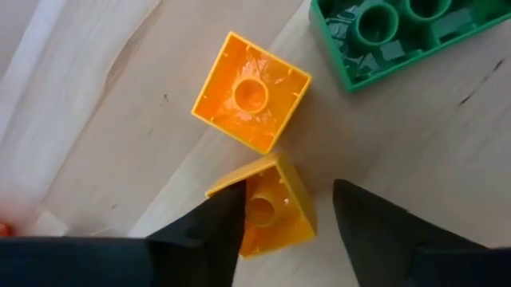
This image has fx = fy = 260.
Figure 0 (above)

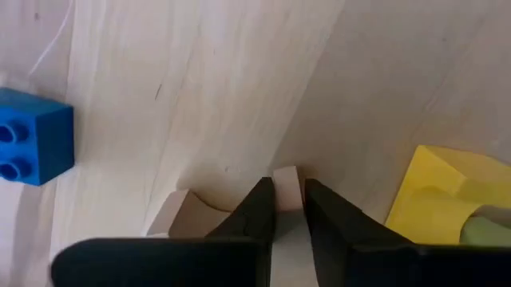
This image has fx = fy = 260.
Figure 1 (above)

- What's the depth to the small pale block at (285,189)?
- 3.9 inches
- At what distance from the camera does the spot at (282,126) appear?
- 4.3 inches
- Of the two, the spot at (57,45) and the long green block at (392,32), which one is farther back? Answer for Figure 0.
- the spot at (57,45)
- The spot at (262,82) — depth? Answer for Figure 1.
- 4.0 inches
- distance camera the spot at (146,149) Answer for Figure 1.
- 4.6 inches
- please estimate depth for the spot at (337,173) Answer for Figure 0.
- 4.4 inches
